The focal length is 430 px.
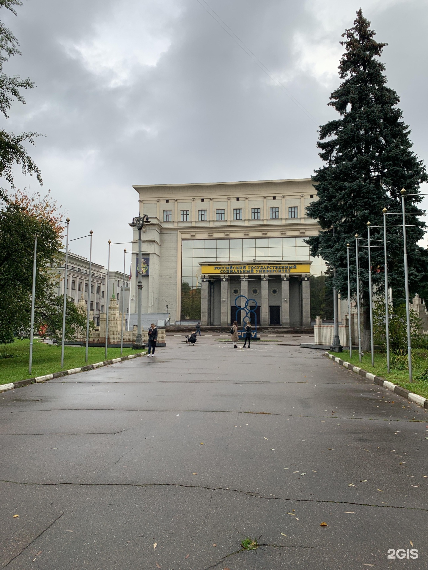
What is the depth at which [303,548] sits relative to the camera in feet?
10.4

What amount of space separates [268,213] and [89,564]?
63.6m

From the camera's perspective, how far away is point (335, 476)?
4695 millimetres

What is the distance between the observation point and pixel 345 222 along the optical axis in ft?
81.3

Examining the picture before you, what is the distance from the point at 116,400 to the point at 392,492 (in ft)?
21.3

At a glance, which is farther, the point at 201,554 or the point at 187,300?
the point at 187,300

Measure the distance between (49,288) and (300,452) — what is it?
18.1 m

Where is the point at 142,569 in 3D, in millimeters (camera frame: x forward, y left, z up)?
(2896, 485, -1941)

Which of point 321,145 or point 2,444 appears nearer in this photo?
point 2,444

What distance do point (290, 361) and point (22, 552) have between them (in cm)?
1742

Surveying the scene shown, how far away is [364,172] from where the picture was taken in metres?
24.4

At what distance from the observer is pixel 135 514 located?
12.1ft

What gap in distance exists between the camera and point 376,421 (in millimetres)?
7527

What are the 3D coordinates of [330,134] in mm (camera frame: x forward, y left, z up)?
(26641, -7293, 9416)

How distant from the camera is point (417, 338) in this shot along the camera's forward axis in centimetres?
2161

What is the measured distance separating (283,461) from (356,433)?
2053 mm

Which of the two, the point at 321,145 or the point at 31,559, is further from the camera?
the point at 321,145

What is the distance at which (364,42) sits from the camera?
25.7 meters

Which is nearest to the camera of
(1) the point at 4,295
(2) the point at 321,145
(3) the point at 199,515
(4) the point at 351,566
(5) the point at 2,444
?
(4) the point at 351,566

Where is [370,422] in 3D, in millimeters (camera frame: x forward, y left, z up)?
(7480, -2759, -2414)

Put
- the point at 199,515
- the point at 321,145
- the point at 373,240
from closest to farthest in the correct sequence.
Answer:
the point at 199,515 < the point at 373,240 < the point at 321,145

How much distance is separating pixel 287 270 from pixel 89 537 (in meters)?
56.5

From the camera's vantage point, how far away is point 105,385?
1192 cm
